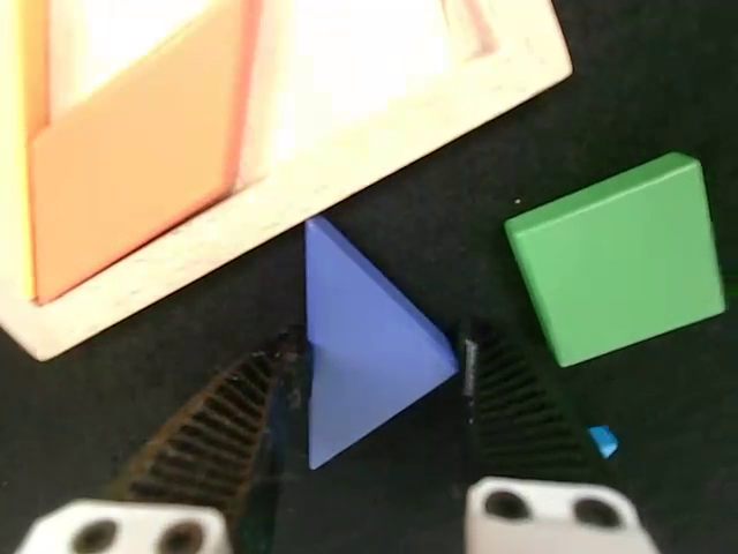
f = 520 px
the blue triangle seen at (363, 345) depth estimate: 0.118 m
the green square seen at (616, 275) depth estimate: 0.108 m
the spot at pixel (39, 128) depth estimate: 0.097 m
